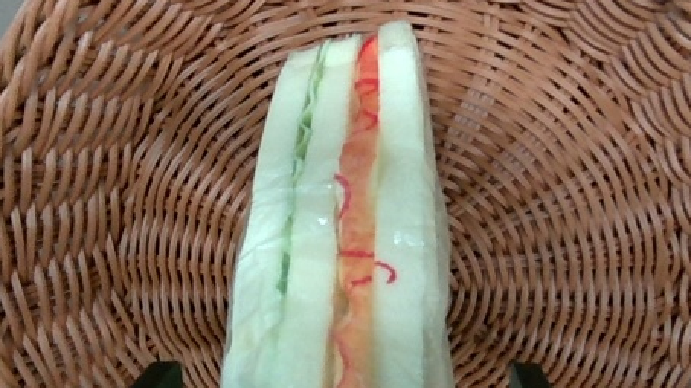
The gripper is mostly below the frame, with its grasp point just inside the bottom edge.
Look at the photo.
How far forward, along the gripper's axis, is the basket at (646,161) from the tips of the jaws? 6 centimeters in the pointing direction.
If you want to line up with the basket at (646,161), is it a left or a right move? Right.
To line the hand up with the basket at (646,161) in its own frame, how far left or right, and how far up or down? Move the gripper 10 centimeters right and 5 centimeters up.
